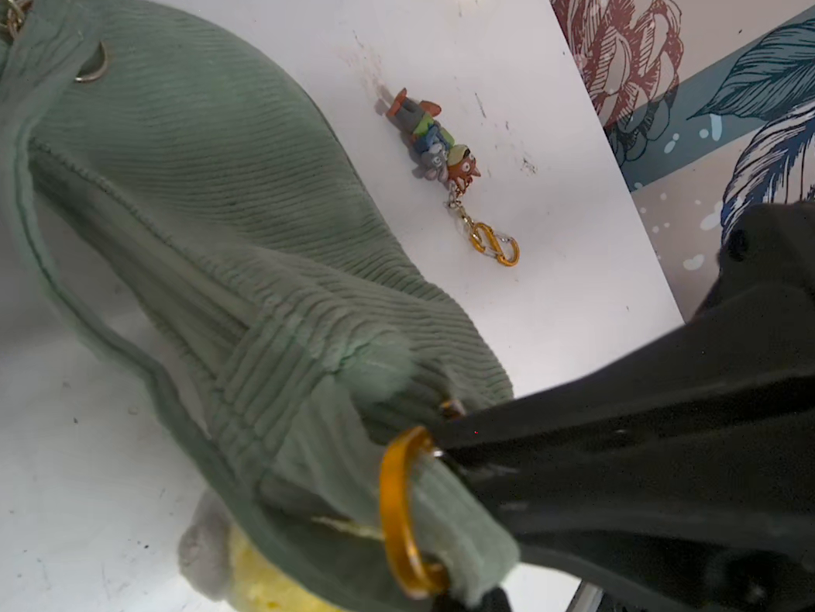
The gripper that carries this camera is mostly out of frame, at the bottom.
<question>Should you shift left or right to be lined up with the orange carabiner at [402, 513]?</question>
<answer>left</answer>
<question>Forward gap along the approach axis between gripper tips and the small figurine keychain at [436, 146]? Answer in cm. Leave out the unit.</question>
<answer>31.6</answer>
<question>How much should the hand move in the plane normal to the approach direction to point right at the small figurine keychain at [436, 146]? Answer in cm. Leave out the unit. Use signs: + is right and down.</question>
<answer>(-2.7, -1.8)</answer>
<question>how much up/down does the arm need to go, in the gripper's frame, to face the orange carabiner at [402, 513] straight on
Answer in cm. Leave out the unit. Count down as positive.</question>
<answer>-2.3</answer>
